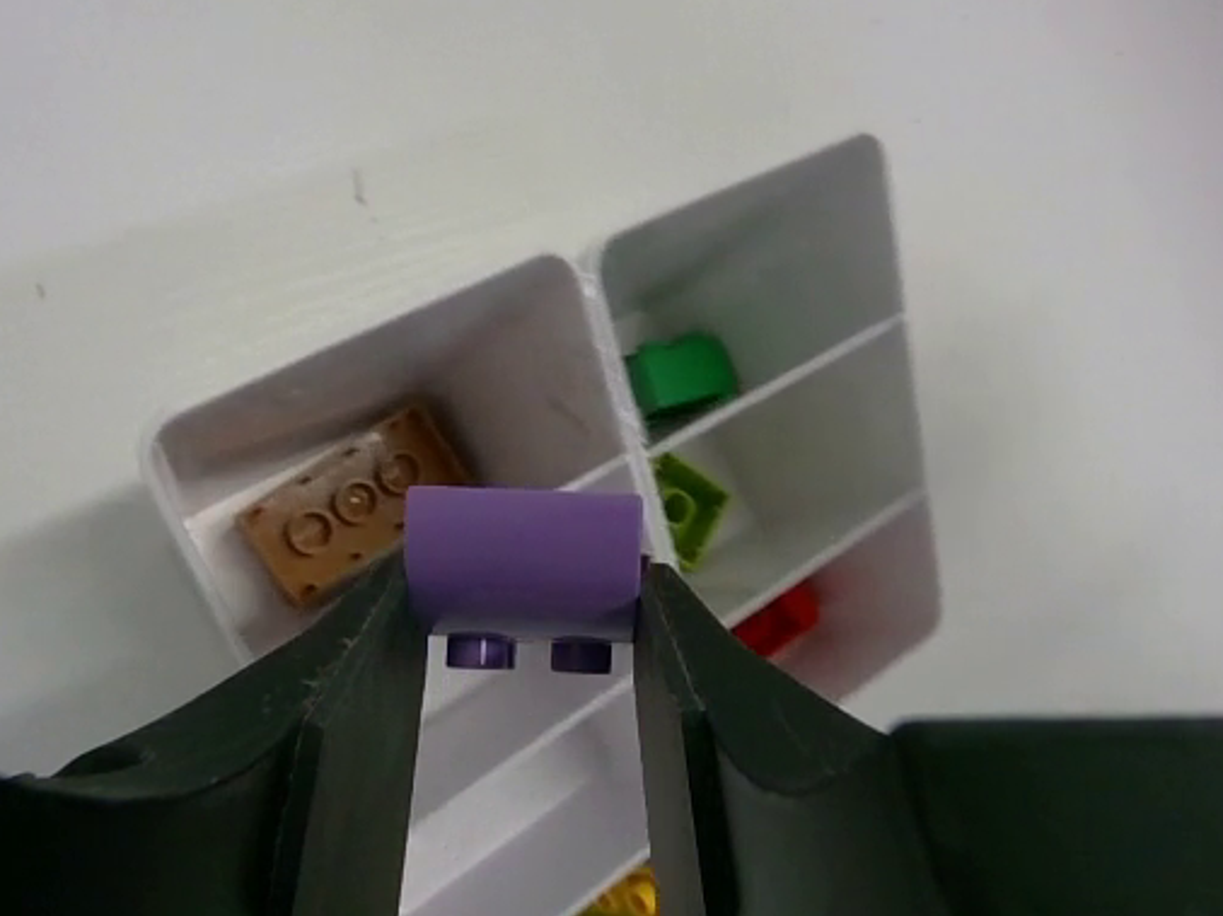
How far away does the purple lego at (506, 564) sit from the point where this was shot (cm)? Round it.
13 cm.
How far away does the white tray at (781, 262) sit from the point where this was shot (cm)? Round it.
29 cm.
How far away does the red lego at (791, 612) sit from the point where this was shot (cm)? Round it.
33 cm.
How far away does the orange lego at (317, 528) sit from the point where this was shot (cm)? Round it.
28 cm.
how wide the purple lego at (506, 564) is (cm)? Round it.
3 cm.
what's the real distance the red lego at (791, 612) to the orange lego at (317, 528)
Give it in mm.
164 mm.
